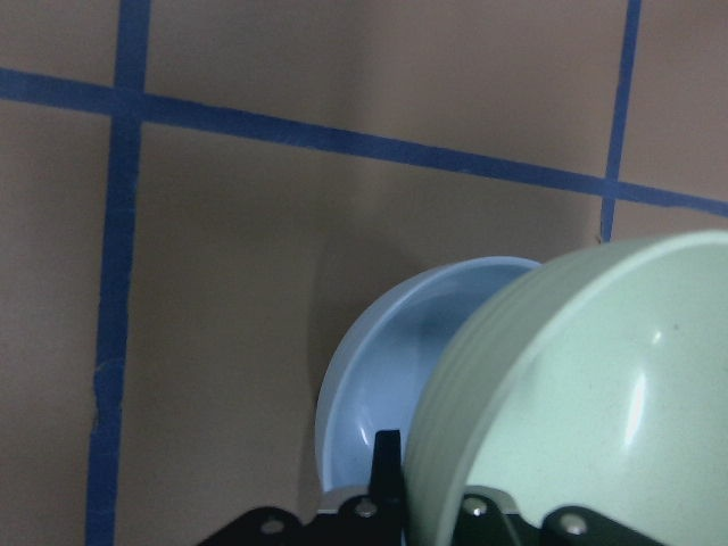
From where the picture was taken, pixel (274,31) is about 20 centimeters away.
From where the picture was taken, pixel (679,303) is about 17 centimeters away.
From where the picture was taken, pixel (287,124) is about 21 centimeters away.
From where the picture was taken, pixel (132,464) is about 20 centimeters away.
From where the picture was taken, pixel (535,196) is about 26 centimeters away.
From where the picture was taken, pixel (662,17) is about 29 centimeters away.
